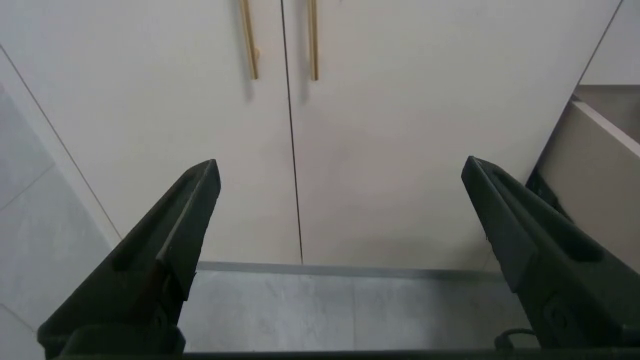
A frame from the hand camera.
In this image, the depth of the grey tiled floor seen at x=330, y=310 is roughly 76.9 centimetres.
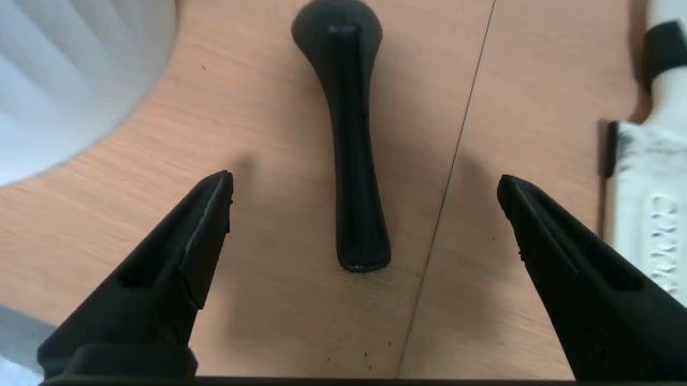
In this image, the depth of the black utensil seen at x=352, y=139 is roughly 16.4 centimetres.
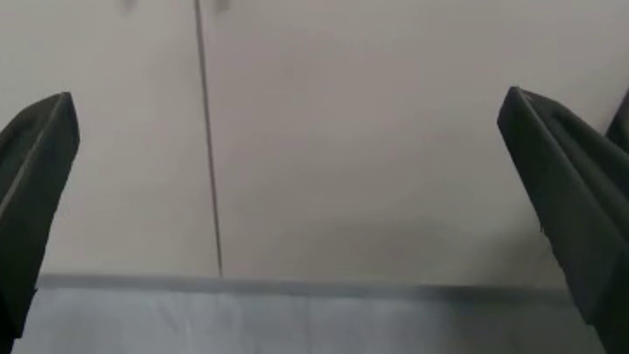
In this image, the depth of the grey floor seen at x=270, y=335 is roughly 81.4 centimetres.
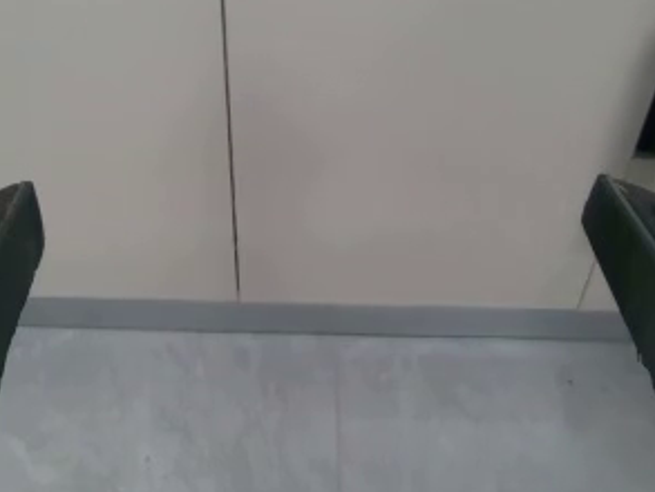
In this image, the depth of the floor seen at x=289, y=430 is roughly 86.8 centimetres.
